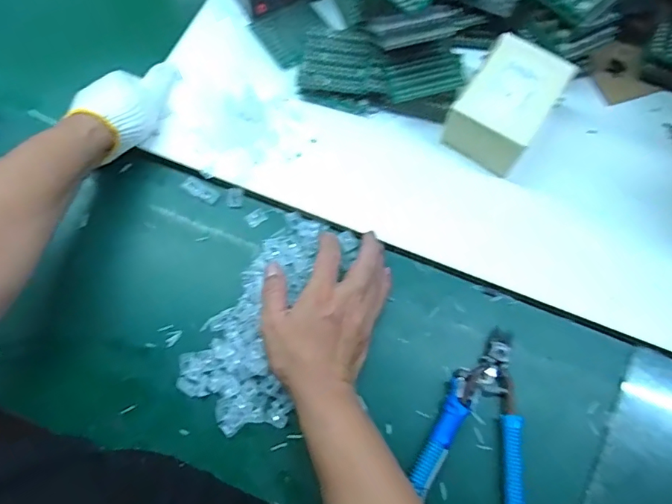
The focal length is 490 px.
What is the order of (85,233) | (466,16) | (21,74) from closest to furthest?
(85,233), (466,16), (21,74)

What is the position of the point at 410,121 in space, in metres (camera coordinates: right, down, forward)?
(0.087, -0.153, 0.573)

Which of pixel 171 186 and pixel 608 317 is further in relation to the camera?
pixel 171 186

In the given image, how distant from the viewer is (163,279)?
0.520m

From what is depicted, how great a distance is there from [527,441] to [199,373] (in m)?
0.328

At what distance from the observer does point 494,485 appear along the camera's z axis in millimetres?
460

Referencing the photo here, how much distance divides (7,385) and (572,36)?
0.693 metres

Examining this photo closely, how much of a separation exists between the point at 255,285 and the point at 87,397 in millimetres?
195

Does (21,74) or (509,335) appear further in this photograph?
(21,74)

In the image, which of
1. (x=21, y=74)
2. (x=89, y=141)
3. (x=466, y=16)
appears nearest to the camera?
(x=89, y=141)

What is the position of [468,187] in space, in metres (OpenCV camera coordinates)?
(0.150, -0.073, 0.555)

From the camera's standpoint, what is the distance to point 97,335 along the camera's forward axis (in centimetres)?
49.8

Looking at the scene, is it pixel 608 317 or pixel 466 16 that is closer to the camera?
pixel 608 317

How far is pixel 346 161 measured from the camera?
567 mm

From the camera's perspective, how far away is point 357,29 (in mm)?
586

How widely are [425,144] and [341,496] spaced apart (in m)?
0.379

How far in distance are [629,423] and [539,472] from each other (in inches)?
3.97

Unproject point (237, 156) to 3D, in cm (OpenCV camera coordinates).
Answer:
(-11.1, -10.7, 55.1)

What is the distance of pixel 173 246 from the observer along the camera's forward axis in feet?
1.744

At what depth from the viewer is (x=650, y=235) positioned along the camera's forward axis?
0.533 m

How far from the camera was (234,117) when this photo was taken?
0.561 meters

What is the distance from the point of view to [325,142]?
56.7 centimetres

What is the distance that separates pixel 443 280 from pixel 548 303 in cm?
10.9
